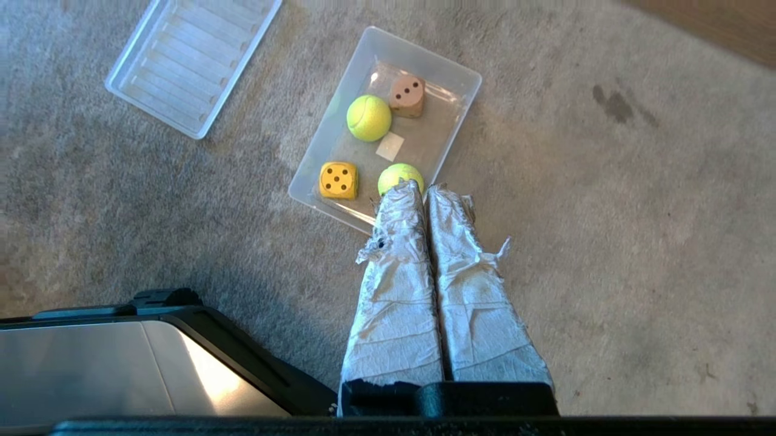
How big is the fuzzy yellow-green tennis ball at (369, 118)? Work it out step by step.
Physical size ≈ 6.5 cm
Edge pixels: (369, 94), (369, 141)
Size in pixels = 141 - 94 = 47 px
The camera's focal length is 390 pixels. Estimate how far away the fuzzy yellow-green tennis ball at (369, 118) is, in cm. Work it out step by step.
Distance = focal length · physical size / size in pixels = 390 · 6.5 / 47 = 53.9 cm
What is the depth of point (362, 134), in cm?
55.7
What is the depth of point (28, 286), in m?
0.614
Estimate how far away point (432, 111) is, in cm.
60.0
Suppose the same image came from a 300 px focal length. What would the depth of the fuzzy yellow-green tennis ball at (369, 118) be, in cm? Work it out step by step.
Distance = focal length · physical size / size in pixels = 300 · 6.5 / 47 = 41.5 cm
